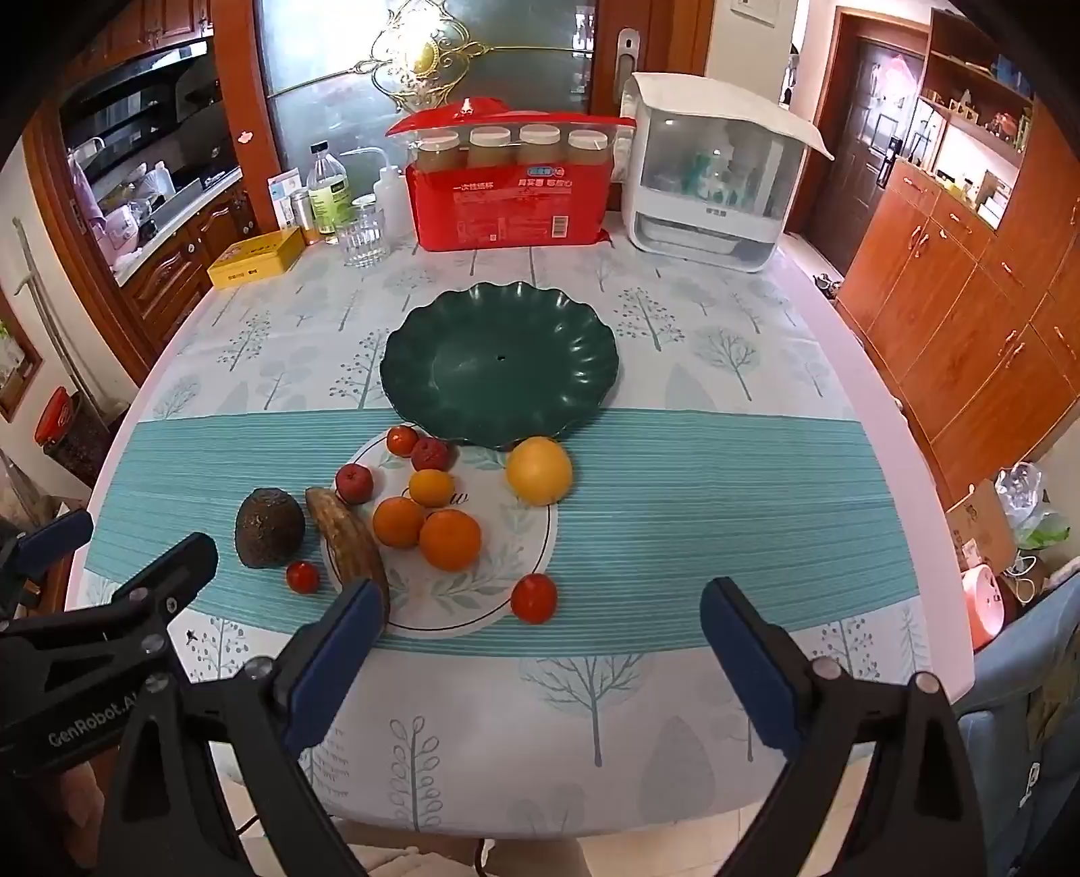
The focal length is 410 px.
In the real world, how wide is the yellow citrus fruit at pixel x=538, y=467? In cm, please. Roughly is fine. 5
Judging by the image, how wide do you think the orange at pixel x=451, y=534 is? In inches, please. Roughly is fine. 2
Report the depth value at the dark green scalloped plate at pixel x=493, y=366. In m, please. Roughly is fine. 0.42
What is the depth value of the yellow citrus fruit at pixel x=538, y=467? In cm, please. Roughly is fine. 31
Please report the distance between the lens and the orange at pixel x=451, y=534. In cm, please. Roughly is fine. 29
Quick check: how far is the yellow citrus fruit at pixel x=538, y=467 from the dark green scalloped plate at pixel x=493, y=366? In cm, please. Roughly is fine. 16
